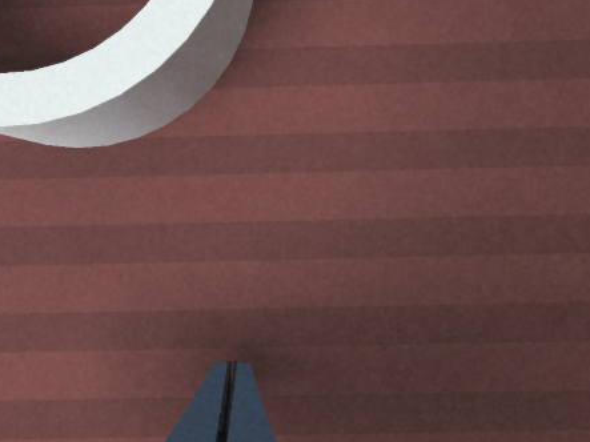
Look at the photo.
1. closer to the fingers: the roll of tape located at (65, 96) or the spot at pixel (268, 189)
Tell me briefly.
It's the spot at pixel (268, 189) that's closer.
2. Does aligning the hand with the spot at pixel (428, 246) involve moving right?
yes
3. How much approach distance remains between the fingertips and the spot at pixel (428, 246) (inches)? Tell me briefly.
Something like 0.7 in.
